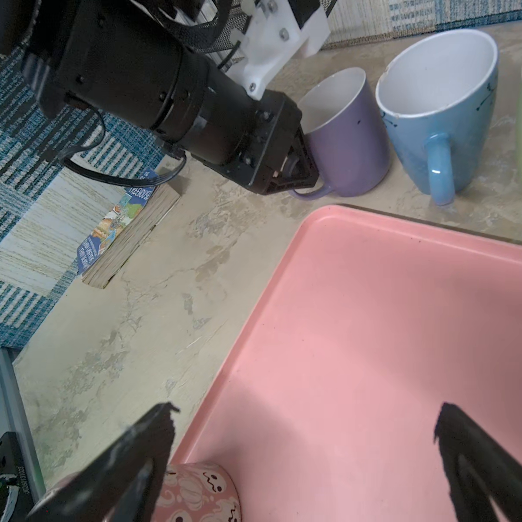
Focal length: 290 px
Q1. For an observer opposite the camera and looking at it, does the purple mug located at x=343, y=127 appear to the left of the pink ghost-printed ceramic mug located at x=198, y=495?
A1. yes

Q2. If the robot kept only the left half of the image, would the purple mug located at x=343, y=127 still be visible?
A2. no

